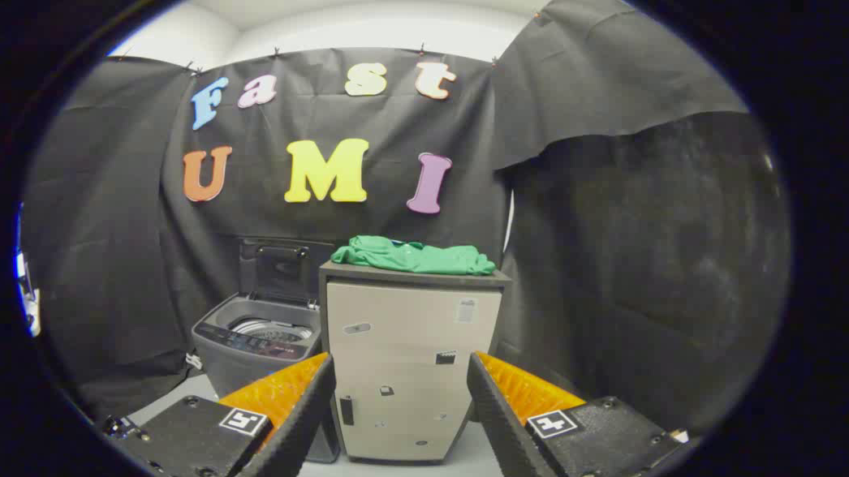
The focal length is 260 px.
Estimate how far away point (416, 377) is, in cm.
56.5
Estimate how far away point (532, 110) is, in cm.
71.6
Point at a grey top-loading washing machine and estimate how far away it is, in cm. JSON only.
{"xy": [256, 341], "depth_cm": 55.6}
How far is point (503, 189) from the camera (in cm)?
105.8
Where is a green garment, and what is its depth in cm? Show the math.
Position in the image: (414, 256)
Endpoints: (338, 248), (495, 264)
Span in pixels = √((495 − 338)² + (264 − 248)²) = 158 px
True span ≈ 34.1 cm
Depth = focal length × true span / span in pixels = 260 × 34.1 / 158 = 56.1 cm
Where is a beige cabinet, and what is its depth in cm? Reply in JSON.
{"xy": [410, 365], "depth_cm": 55.5}
